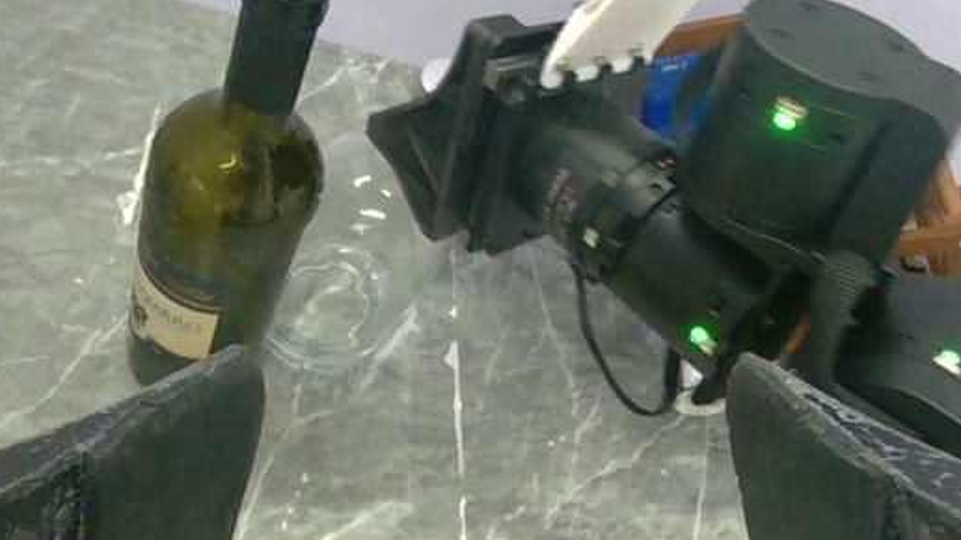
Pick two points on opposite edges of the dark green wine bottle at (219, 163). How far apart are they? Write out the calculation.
Real size ≈ 7.2 cm
Edges: (149, 151), (323, 182)
Apparent size = sqrt((323 - 149)^2 + (182 - 151)^2) = 177 px
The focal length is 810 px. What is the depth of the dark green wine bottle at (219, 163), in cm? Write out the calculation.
Depth = focal length * real size / apparent size = 810 * 7.2 / 177 = 32.9 cm
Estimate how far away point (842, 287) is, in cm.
23.5
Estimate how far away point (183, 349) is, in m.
0.41
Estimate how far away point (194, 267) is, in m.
0.36
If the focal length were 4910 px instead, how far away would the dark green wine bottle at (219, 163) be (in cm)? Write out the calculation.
Depth = focal length * real size / apparent size = 4910 * 7.2 / 177 = 199.7 cm
